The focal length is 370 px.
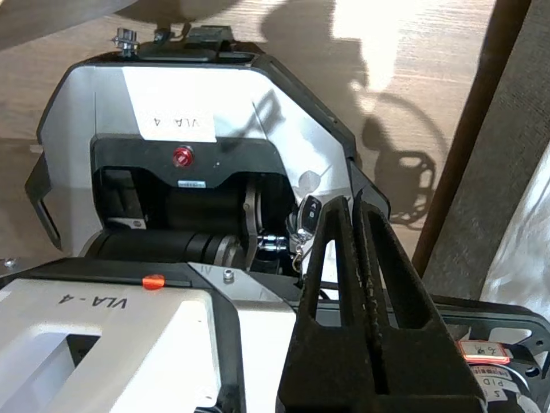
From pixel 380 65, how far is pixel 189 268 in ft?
1.66

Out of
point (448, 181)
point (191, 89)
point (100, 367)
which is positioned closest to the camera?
point (100, 367)

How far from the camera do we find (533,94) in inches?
17.35

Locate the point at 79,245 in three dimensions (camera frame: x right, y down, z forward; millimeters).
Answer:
(-349, 71, 691)

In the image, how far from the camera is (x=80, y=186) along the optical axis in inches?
24.56

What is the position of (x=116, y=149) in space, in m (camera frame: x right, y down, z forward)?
(-0.238, -0.085, 0.577)

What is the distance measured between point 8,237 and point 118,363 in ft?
3.44

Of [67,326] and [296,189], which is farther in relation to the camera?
[296,189]

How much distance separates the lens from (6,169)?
972 mm

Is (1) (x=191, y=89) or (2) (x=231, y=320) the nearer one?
(2) (x=231, y=320)

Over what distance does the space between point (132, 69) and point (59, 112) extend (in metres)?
0.14

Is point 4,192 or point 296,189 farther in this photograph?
point 4,192

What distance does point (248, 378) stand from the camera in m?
0.36

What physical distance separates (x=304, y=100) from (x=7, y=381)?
41.5 cm

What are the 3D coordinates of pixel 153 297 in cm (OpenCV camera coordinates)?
(-11.0, 8.4, 34.9)

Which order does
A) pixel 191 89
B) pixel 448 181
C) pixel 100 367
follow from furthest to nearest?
pixel 448 181, pixel 191 89, pixel 100 367

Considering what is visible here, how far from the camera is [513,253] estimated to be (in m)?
0.44

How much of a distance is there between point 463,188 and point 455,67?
22.0 cm

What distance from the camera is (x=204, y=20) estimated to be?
67.8cm

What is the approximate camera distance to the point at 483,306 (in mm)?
323

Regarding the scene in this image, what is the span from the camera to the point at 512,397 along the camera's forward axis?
274 millimetres

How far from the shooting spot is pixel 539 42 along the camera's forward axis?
0.45 m

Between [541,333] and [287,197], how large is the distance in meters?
0.41
